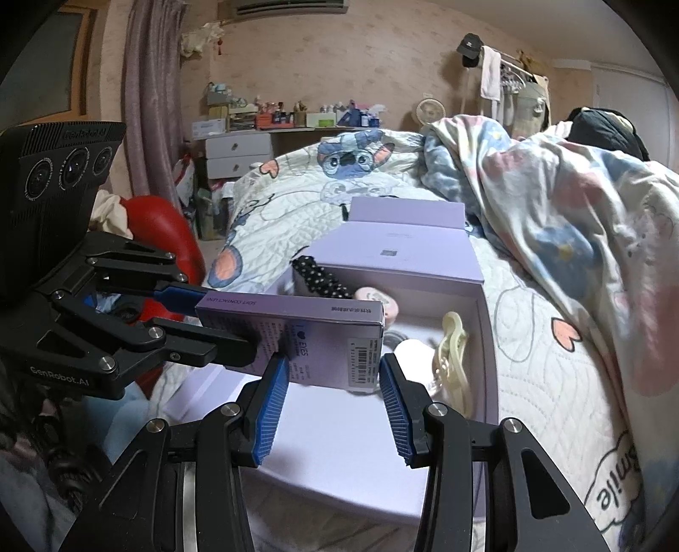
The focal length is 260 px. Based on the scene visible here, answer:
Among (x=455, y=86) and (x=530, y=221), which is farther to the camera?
(x=455, y=86)

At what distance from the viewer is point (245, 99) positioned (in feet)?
4.661

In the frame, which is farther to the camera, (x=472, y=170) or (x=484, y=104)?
(x=484, y=104)

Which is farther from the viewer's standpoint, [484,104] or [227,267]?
[484,104]

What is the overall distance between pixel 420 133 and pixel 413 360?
0.814m

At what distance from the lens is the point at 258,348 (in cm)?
12.1

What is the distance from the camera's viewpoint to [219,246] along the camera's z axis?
1531 millimetres

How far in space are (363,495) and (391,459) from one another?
0.035 m

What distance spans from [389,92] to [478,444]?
2.072 m

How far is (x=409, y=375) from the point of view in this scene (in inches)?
8.11

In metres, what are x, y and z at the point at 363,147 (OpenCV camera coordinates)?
(0.087, -0.440, 0.718)

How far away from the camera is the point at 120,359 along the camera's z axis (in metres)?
0.074

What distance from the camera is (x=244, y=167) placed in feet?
4.400

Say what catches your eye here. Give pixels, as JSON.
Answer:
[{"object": "cluttered desk", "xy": [272, 128]}]

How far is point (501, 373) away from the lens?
208mm

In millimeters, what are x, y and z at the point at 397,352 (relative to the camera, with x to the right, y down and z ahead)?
(55, 54, 219)

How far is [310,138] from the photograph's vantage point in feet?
4.777

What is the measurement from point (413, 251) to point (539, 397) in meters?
0.224
